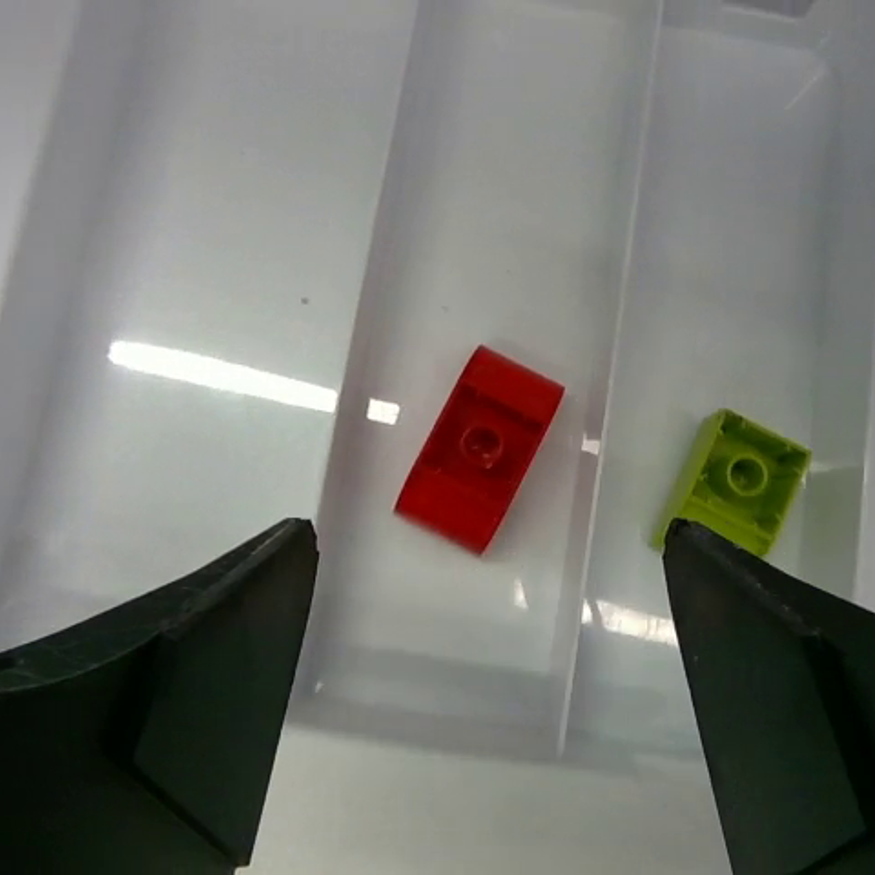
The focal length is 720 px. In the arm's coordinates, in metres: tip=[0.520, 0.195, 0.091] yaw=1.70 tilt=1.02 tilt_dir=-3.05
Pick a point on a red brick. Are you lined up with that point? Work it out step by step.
Red brick: at (480, 447)
Spot straight below the gripper: (474, 539)
Offset right in the picture ~ 0.002 m
Offset up in the picture ~ 0.028 m
Picture right, in the arm's axes = (cos(yaw), sin(yaw)) = (cos(1.70), sin(1.70)) = (-0.129, 0.992)
Picture up, in the arm's axes = (-sin(yaw), cos(yaw)) = (-0.992, -0.129)
Move = offset right * picture right + offset up * picture up = 0.002 * (-0.129, 0.992) + 0.028 * (-0.992, -0.129) = (-0.028, -0.002) m
Goal = tip + move = (0.520, 0.195) + (-0.028, -0.002) = (0.492, 0.193) m
Length of the move = sqrt((-0.028)**2 + (-0.002)**2) = 0.028 m
Lined up (within 0.02 m)? 0.028 >= 0.02, so no
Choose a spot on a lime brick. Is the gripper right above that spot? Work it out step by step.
Lime brick: at (739, 478)
Spot straight below the gripper: (474, 539)
Offset right in the picture ~ 0.083 m
Offset up in the picture ~ 0.018 m
Picture right, in the arm's axes = (cos(yaw), sin(yaw)) = (cos(1.70), sin(1.70)) = (-0.129, 0.992)
Picture up, in the arm's axes = (-sin(yaw), cos(yaw)) = (-0.992, -0.129)
Move = offset right * picture right + offset up * picture up = 0.083 * (-0.129, 0.992) + 0.018 * (-0.992, -0.129) = (-0.029, 0.080) m
Goal = tip + move = (0.520, 0.195) + (-0.029, 0.080) = (0.491, 0.275) m
Length of the move = sqrt((-0.029)**2 + 0.080**2) = 0.085 m
Lined up (within 0.02 m)? 0.085 >= 0.02, so no
